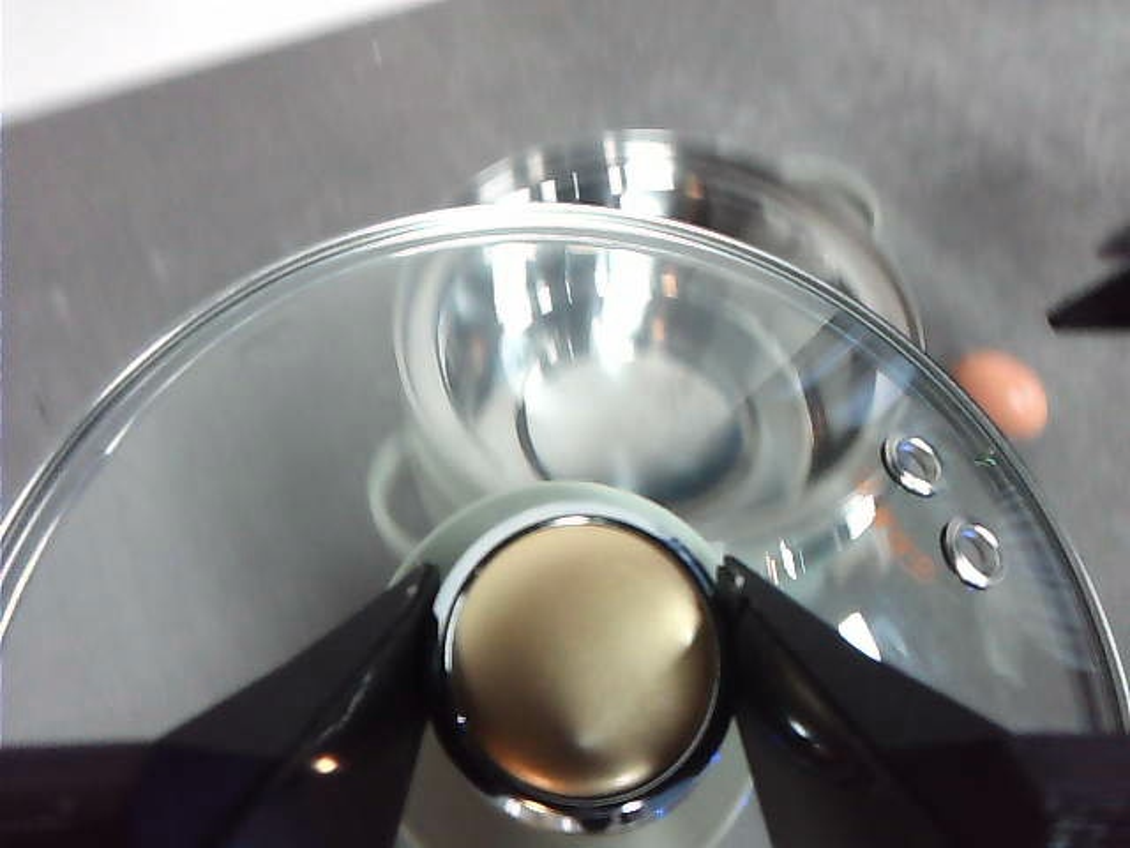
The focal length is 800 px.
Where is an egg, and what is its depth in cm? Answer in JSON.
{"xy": [998, 380], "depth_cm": 47.8}
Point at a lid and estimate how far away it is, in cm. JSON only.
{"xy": [163, 573], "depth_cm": 36.7}
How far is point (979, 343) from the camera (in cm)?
53.2
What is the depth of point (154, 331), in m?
0.513
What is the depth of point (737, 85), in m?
0.657
